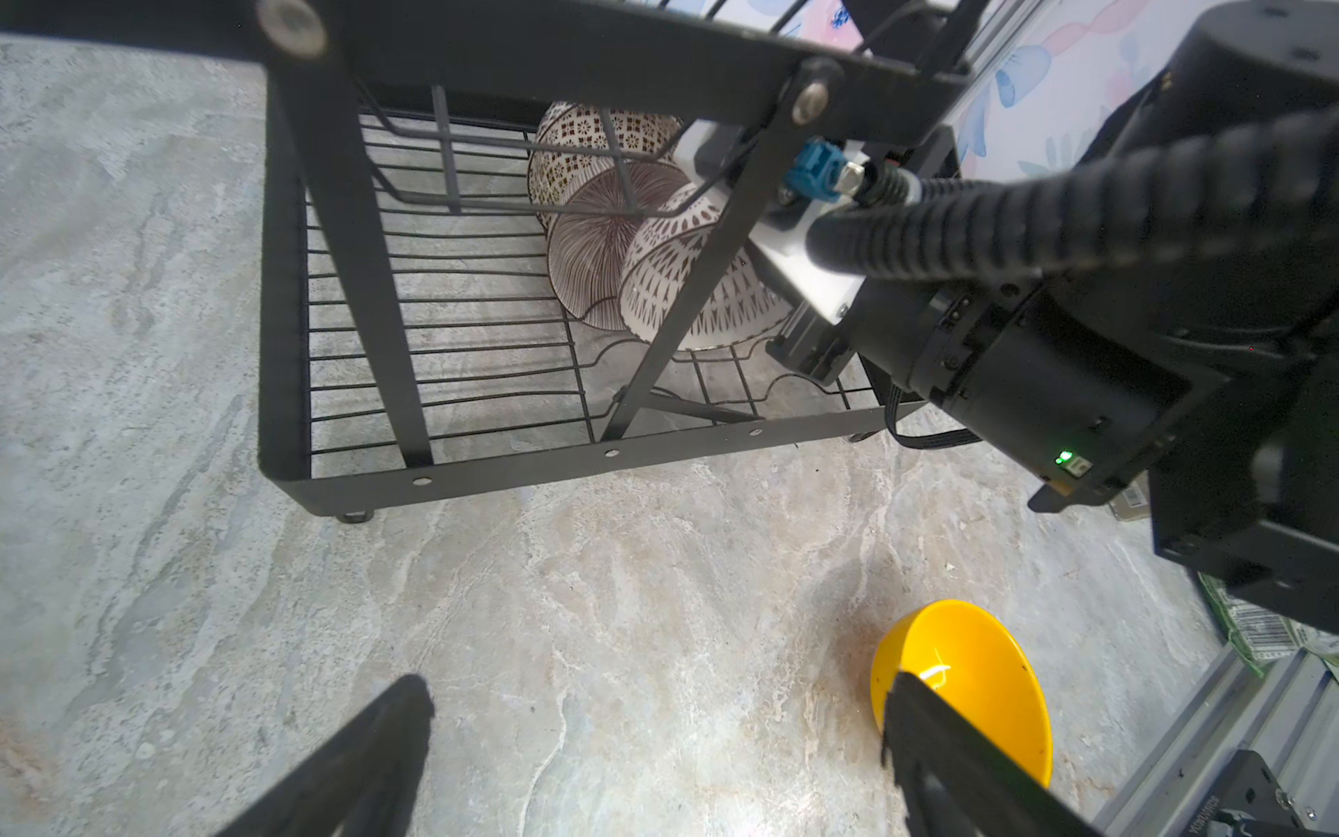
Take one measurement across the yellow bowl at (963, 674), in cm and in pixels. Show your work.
Real size ≈ 11.2 cm
Edges: (877, 650), (1046, 708)
Size in the image = √((1046 − 877)² + (708 − 650)²) = 179 px
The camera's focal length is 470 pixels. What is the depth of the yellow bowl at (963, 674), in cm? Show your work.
Distance from the camera = focal length × real size ÷ size in the image = 470 × 11.2 ÷ 179 = 29.4 cm
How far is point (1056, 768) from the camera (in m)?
0.346
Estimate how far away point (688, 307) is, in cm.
16.4
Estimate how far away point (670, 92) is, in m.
0.095
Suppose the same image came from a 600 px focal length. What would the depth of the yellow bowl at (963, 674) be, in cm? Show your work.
Distance from the camera = focal length × real size ÷ size in the image = 600 × 11.2 ÷ 179 = 37.5 cm
